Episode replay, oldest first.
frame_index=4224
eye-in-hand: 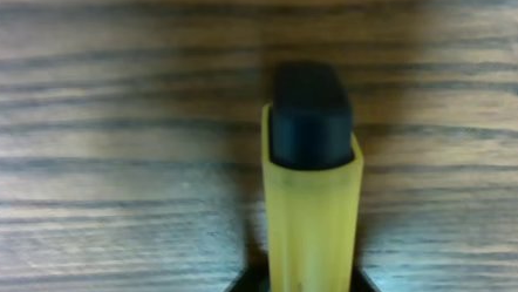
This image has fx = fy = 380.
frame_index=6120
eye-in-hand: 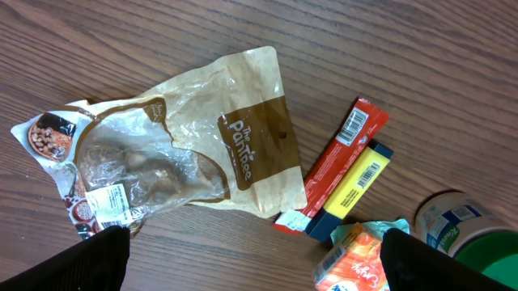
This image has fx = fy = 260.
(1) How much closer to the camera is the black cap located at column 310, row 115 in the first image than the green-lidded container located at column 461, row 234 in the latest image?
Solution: 16.2 cm
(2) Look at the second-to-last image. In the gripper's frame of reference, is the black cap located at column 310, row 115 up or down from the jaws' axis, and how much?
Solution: up by 5.2 cm
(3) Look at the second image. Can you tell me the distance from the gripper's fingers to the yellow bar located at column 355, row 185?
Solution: approximately 17.9 cm
